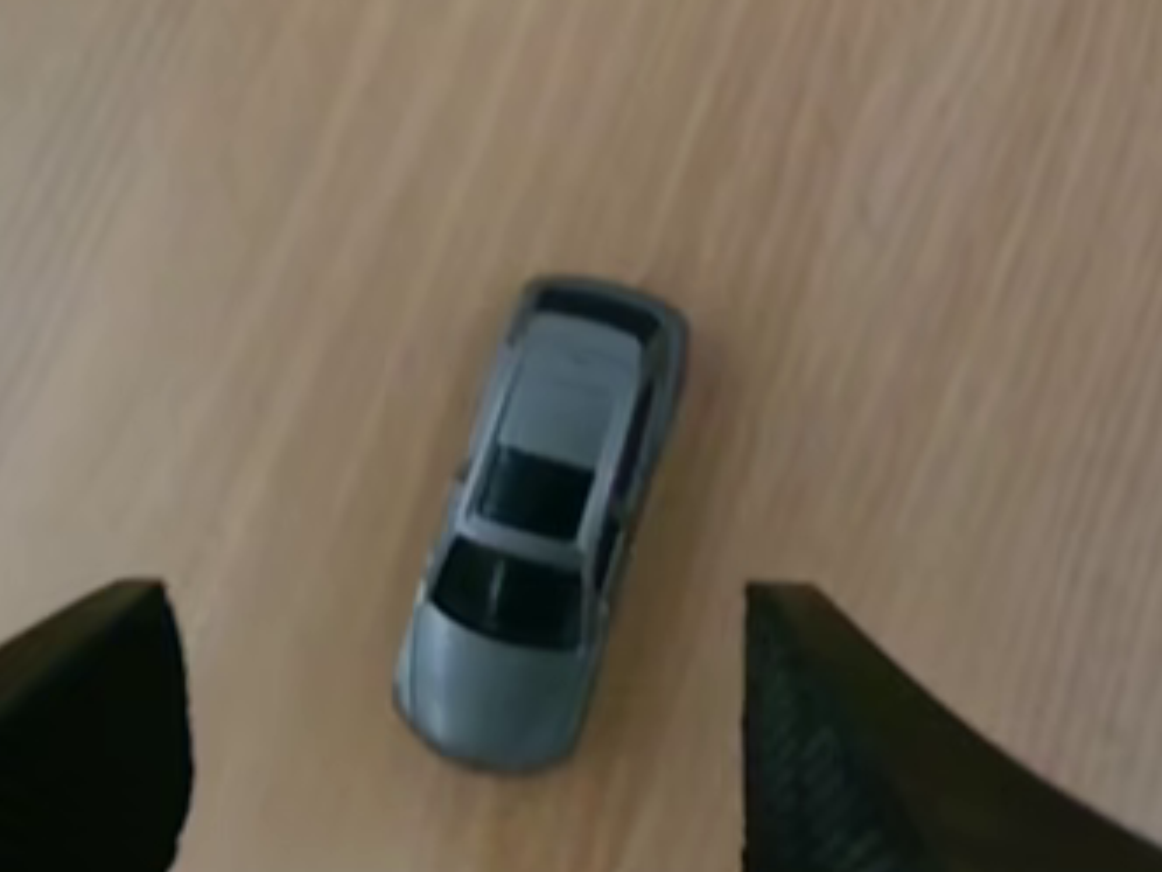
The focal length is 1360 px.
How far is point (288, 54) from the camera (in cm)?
21.5
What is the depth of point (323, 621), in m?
0.195
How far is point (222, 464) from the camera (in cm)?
20.1
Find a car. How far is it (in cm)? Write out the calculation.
Pixel: (540, 520)
Opposite edges: (467, 765), (612, 286)
Span in the image = sqrt((612 - 467)^2 + (765 - 286)^2) = 500 px
Real span: about 6.7 cm
Distance = focal length * real span / span in the image = 1360 * 6.7 / 500 = 18.2 cm
